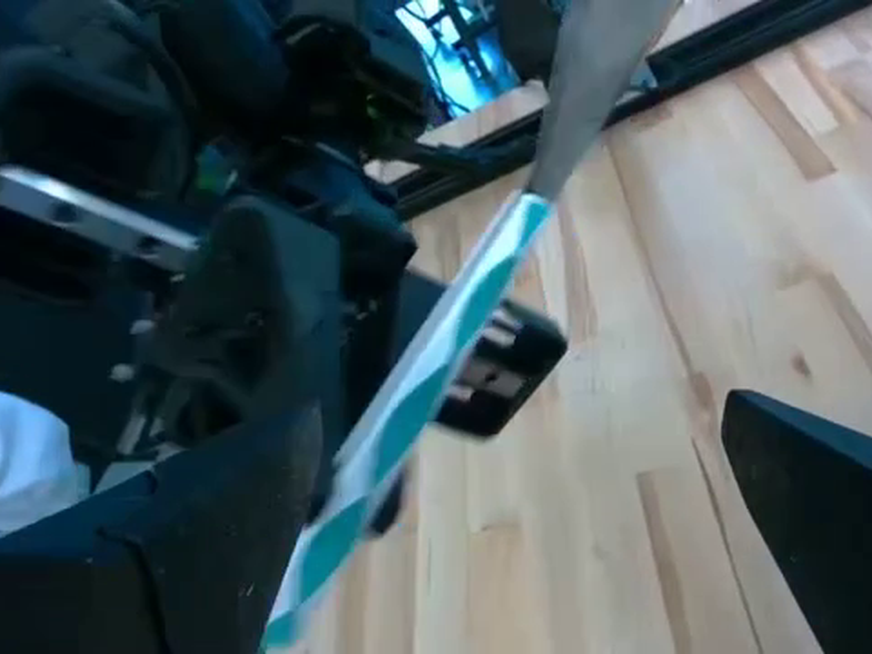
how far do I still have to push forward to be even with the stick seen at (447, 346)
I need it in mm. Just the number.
6
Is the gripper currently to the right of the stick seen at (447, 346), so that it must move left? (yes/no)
Yes
